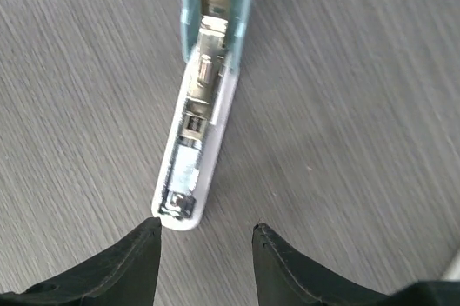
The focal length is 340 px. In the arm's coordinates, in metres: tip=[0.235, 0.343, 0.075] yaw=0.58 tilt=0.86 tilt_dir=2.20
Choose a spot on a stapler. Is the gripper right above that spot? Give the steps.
Stapler: pixel (215, 5)
Going straight down, the gripper lands at: (212, 216)
Gap right in the image: about 0.004 m
Gap up in the image: about 0.095 m
Image right, in the arm's axes = (cos(yaw), sin(yaw)) = (cos(0.58), sin(0.58)) = (0.836, 0.548)
Image up, in the arm's axes = (-sin(yaw), cos(yaw)) = (-0.548, 0.836)
Move = gap right * image right + gap up * image up = 0.004 * (0.836, 0.548) + 0.095 * (-0.548, 0.836) = (-0.049, 0.082) m
Goal = tip + move = (0.235, 0.343) + (-0.049, 0.082) = (0.186, 0.425) m
Distance to move = sqrt((-0.049)^2 + 0.082^2) = 0.096 m
Lined up (within 0.02 m)? 0.096 >= 0.02, so no
